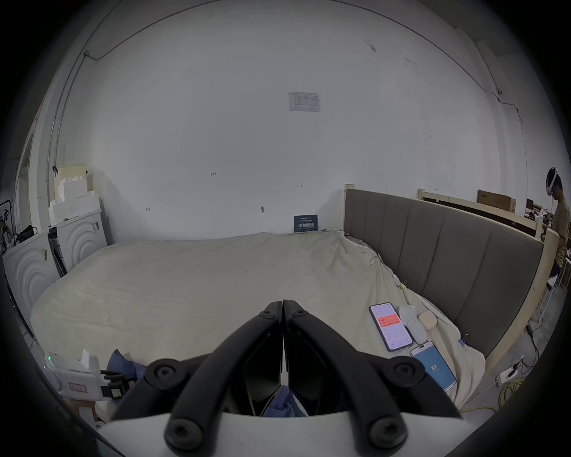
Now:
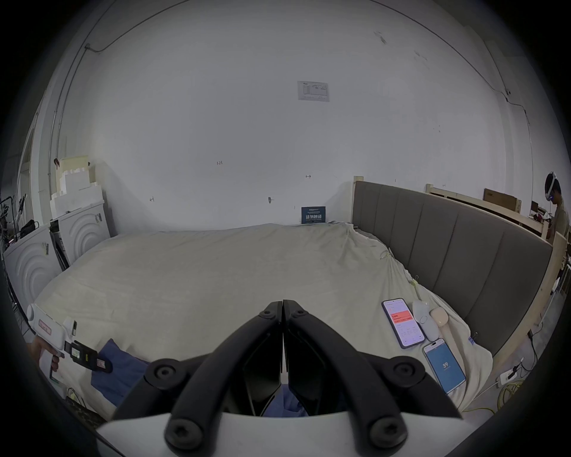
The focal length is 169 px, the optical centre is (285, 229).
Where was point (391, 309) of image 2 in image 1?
[378, 313]
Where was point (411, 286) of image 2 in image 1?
[399, 290]
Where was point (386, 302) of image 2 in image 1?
[374, 306]
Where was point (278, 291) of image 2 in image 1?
[268, 297]
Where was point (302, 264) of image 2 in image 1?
[292, 271]
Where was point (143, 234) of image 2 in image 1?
[140, 243]
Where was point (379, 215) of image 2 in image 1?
[368, 222]
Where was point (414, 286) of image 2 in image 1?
[402, 291]
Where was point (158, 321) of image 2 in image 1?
[155, 325]
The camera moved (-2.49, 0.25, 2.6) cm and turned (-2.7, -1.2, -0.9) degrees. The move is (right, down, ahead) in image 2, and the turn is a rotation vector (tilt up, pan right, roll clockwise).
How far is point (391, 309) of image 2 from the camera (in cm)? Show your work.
Same point in image 1: (378, 313)
Lens distortion: too large to triangulate
Estimated depth ≈ 38.1 cm
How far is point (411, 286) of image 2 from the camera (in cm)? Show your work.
Same point in image 1: (399, 290)
Lens distortion: too large to triangulate
Estimated depth ≈ 44.0 cm
